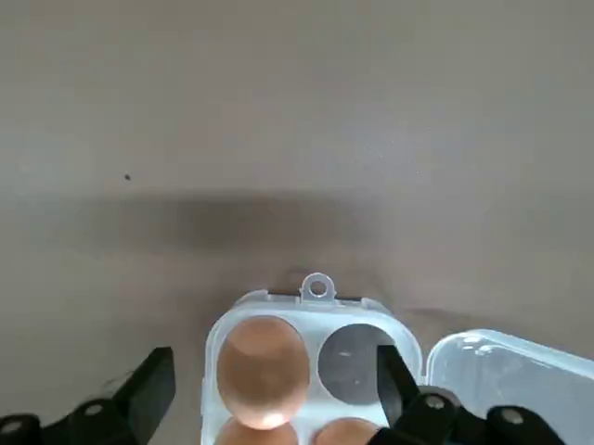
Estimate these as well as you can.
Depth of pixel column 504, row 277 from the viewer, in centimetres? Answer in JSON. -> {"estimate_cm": 19.9}
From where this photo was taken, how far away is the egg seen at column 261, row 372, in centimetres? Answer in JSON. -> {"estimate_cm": 15.4}
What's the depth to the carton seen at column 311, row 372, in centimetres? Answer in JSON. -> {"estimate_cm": 17.5}
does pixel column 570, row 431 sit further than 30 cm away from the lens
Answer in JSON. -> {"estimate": false}
